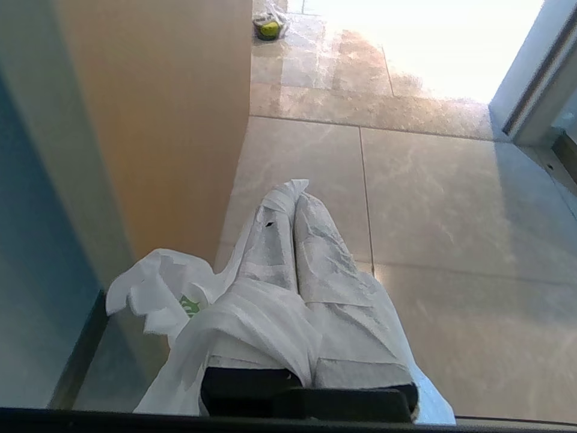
> Which has the larger distance to the camera, pixel (x=315, y=44) or pixel (x=147, y=155)?
pixel (x=315, y=44)
> Which lies at the greater depth: pixel (x=324, y=192) or pixel (x=312, y=118)?
pixel (x=312, y=118)
> Between pixel (x=42, y=118) and pixel (x=324, y=192), what's the distance? (Unit: cm) Number only.
95.0
> What depth would a depth sensor at the camera report for pixel (x=42, y=118)? (Unit: cm) Number only.
27.5
